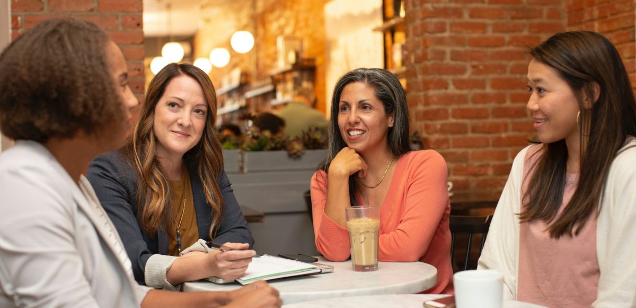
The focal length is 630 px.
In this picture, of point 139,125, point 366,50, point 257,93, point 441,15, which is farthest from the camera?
point 257,93

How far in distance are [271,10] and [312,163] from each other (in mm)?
5958

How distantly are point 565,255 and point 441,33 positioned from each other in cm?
250

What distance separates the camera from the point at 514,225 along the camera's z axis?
1.78 meters

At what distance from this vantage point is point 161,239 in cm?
194

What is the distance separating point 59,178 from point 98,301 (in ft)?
0.75

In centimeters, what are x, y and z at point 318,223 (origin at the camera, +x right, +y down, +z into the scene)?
(0, 23, 209)

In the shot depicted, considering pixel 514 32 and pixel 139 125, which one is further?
pixel 514 32

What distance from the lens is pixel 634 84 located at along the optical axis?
343 centimetres

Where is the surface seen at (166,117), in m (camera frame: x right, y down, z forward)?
(-0.50, -0.12, 2.05)

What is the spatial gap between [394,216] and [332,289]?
0.69 metres

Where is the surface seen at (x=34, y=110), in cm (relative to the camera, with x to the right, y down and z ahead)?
(-43, -7, 96)

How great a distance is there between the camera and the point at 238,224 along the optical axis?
2.17m

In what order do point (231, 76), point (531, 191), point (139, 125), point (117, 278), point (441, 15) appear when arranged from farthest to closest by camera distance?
point (231, 76) > point (441, 15) > point (139, 125) > point (531, 191) > point (117, 278)

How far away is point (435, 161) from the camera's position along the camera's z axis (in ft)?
6.89

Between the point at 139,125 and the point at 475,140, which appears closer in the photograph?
the point at 139,125

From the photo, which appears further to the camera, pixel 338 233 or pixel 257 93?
pixel 257 93

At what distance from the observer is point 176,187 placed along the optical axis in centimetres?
211

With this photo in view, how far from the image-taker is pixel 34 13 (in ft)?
10.7

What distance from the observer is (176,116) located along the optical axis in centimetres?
206

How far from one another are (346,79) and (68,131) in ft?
4.65

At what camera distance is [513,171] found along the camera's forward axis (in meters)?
1.85

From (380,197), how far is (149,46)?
1316 cm
